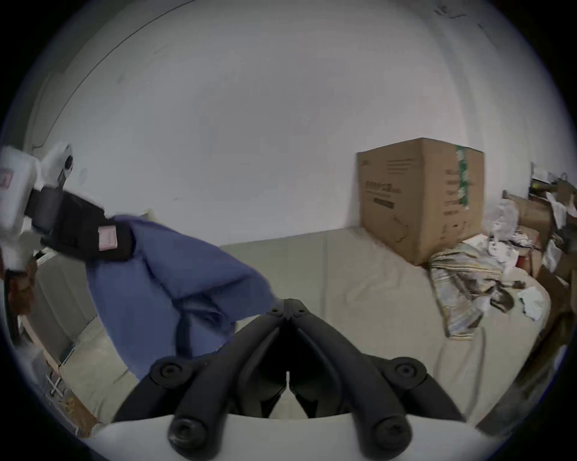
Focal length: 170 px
[request] Checking: how far is point x=358, y=216 from my camera right now? A rough figure will do. Write numbers in words.
[reply] one thousand one hundred eighteen millimetres
[request] How far does point x=244, y=258 lie from the point of view of this shot? A rough figure will do. Write numbers in words.
[reply] eight hundred eighty-five millimetres
[request] In three-dimensional space, how far apart are point x=366, y=308 and point x=244, y=258? A rough figure will do. Write numbers in words.
[reply] six hundred fifty-three millimetres
